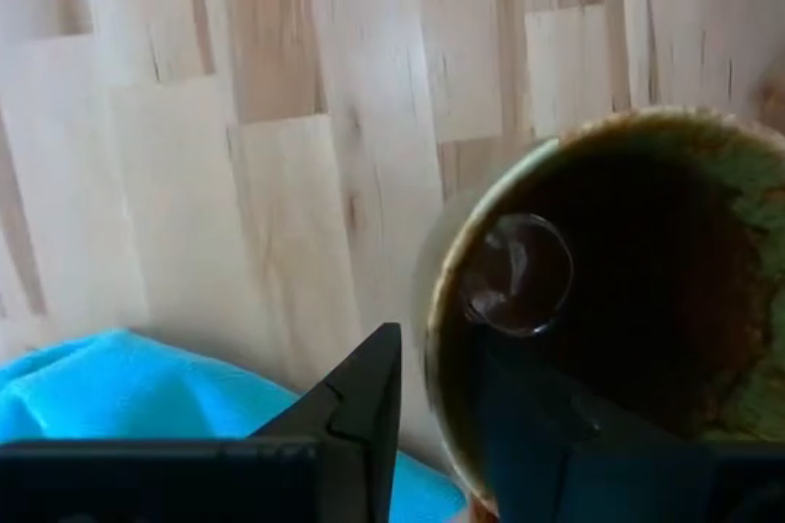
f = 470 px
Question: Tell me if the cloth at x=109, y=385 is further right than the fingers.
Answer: No

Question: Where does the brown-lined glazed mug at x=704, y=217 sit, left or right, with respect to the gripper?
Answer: Right

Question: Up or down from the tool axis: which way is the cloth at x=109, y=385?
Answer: Down

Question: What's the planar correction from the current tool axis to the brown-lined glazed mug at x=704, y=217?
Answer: Right 2.9 inches and up 0.9 inches

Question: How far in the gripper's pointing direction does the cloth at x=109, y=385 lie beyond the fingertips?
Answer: Roughly 2.1 inches

